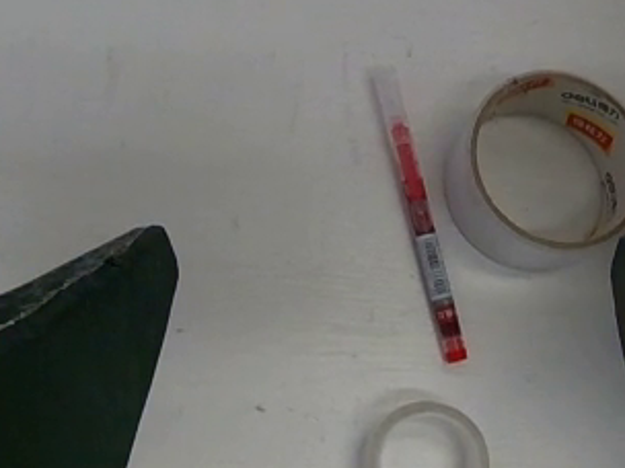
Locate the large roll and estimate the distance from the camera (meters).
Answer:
(554, 169), 0.384 meters

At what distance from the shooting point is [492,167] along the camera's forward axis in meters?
0.382

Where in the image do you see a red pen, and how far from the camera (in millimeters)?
(420,218), 366 millimeters

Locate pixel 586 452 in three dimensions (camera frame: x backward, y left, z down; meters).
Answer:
(-0.357, -0.123, 0.098)

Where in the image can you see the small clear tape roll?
(424, 462)

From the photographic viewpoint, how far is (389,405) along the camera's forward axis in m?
0.357

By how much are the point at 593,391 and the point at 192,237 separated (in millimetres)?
194

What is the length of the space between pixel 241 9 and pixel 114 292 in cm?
29.0

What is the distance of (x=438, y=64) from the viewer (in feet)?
1.294

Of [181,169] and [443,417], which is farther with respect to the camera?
[181,169]

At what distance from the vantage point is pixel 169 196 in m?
0.371

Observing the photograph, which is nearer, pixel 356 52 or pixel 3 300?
pixel 3 300

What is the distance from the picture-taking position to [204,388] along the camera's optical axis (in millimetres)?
354

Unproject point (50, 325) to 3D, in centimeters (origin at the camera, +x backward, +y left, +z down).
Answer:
(-10.9, 3.3, 1.1)

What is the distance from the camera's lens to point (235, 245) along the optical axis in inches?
14.49

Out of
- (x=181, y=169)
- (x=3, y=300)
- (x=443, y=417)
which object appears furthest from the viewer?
(x=181, y=169)

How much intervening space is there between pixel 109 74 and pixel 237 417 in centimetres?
16.5

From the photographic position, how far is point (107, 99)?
37.9 centimetres

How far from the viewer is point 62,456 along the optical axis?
11.4 cm

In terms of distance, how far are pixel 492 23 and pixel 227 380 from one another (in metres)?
0.217
